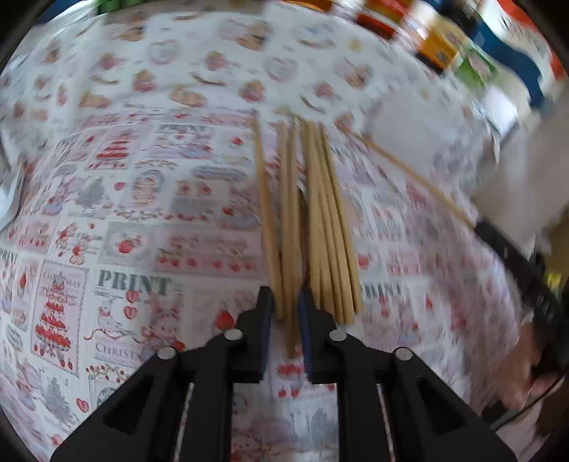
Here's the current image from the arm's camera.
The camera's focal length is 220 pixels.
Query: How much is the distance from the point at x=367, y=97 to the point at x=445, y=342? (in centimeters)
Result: 29.7 cm
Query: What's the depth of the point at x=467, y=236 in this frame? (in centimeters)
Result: 24.6 cm
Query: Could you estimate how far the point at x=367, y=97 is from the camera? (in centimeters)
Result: 22.8 cm
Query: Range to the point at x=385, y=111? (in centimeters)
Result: 24.6 cm
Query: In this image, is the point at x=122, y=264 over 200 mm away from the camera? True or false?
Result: false
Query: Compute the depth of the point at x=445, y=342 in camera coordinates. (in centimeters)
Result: 14.6 cm
